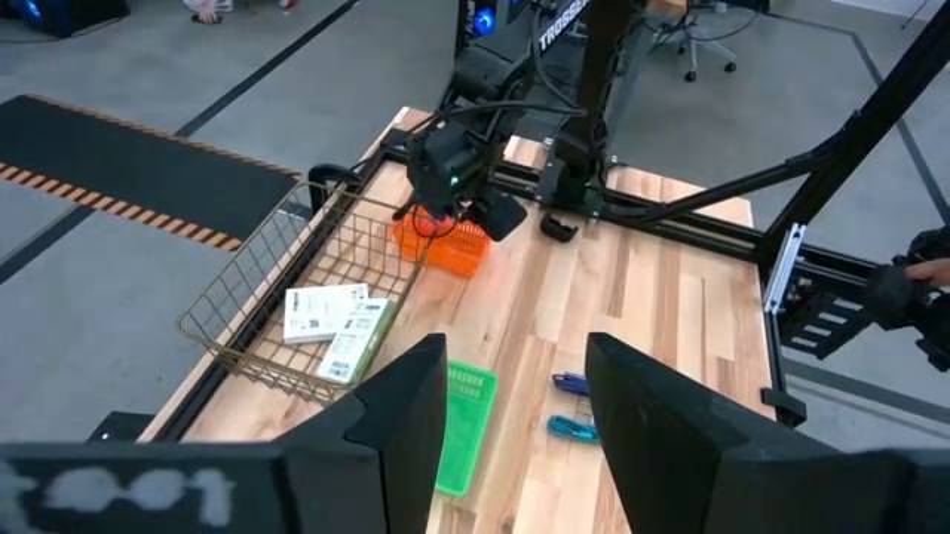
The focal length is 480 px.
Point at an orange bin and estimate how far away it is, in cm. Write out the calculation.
Location: (456, 254)
Edges: (394, 226), (485, 254)
Apparent span = √((485 - 394)² + (254 - 226)²) = 95 px
Physical span ≈ 15.3 cm
Distance from the camera = focal length · physical span / apparent span = 480 · 15.3 / 95 = 77.3 cm
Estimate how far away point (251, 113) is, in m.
2.36
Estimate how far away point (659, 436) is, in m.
0.07
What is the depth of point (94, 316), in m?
1.53
